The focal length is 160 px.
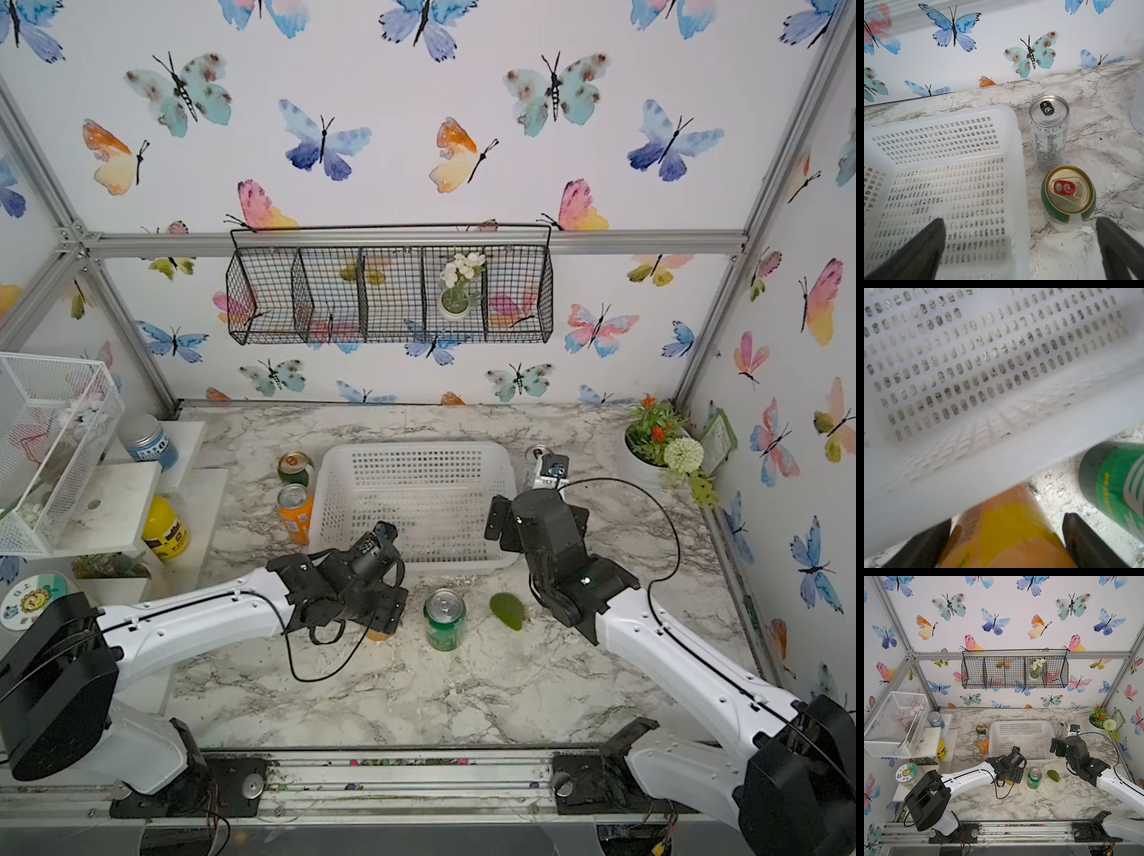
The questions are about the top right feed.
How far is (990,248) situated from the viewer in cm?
26.0

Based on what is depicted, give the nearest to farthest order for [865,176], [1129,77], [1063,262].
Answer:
[1063,262], [865,176], [1129,77]

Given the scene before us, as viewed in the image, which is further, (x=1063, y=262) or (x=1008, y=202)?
(x=1008, y=202)

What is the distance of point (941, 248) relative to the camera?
0.10 metres

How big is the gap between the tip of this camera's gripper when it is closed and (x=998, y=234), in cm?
20.5

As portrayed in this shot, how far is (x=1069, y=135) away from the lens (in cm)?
34.1

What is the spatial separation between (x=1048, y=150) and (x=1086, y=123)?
179 millimetres

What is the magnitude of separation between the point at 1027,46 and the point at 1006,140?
0.873 ft

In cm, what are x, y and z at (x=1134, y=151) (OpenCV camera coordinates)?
(25.7, 2.1, 28.8)

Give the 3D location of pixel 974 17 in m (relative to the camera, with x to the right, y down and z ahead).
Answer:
(-0.071, -0.280, 0.391)

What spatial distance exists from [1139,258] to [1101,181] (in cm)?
24.9

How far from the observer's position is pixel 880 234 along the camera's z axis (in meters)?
0.32

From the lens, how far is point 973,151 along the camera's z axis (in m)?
0.35

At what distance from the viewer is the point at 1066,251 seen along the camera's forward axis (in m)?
0.23

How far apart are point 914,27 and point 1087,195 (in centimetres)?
51.9

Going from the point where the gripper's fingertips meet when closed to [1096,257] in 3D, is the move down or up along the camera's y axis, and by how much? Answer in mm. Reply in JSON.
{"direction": "down", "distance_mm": 112}

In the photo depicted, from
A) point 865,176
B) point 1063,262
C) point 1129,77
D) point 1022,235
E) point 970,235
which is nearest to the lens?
point 1022,235

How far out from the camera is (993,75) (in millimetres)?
492

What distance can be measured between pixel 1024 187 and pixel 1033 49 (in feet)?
1.23

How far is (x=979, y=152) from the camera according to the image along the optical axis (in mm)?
353

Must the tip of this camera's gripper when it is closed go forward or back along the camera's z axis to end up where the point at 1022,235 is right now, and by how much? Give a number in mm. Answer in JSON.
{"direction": "forward", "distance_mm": 73}

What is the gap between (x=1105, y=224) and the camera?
86 mm

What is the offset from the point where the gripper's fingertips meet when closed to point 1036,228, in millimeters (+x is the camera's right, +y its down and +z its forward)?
(46, 89, 166)

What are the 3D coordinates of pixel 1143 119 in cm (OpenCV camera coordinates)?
(26.1, -3.6, 27.0)

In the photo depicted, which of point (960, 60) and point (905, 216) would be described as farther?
point (960, 60)

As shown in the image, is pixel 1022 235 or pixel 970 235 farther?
pixel 970 235

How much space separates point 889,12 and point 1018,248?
1.764 feet
